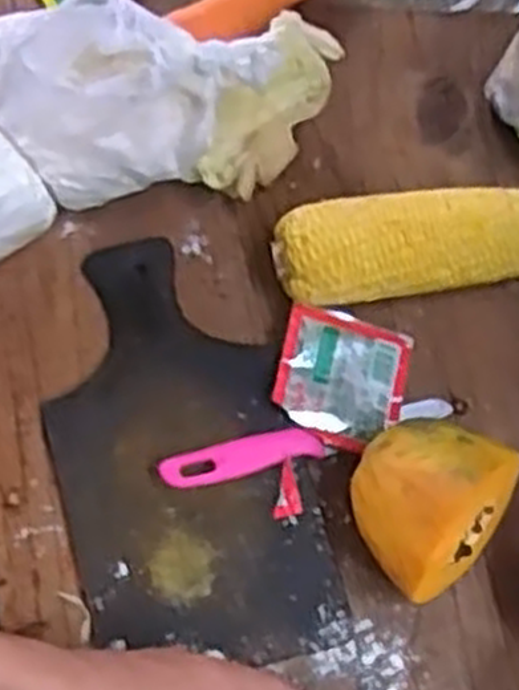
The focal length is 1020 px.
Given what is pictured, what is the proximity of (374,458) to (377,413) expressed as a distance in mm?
66

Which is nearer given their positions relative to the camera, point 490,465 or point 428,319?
point 490,465

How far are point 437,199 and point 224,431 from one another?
0.612ft

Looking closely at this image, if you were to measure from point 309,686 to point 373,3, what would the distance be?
455 mm

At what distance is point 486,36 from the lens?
0.720m

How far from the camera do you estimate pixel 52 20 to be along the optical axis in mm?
551

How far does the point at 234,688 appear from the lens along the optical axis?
492mm

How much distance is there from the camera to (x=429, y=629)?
0.587 meters

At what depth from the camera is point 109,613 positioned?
57.3 cm

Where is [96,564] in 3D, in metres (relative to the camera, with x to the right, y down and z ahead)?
(-0.094, 0.126, 0.583)

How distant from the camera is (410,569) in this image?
51.7 cm

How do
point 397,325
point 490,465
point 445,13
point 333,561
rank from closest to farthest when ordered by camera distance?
point 490,465 → point 333,561 → point 397,325 → point 445,13

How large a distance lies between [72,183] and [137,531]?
0.664ft

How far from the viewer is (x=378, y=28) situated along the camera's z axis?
0.721m

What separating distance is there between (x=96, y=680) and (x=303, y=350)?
9.52 inches

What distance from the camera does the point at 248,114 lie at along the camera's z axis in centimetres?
62.4

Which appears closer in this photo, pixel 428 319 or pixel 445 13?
pixel 428 319

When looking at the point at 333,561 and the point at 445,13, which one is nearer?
the point at 333,561

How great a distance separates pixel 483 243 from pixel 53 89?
0.252 metres

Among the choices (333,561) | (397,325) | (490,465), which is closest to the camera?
(490,465)

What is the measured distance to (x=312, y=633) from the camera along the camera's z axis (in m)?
0.563

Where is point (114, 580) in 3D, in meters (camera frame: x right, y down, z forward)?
(-0.083, 0.135, 0.579)

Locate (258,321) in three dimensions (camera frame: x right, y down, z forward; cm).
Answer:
(0.0, -1.3, 64.0)
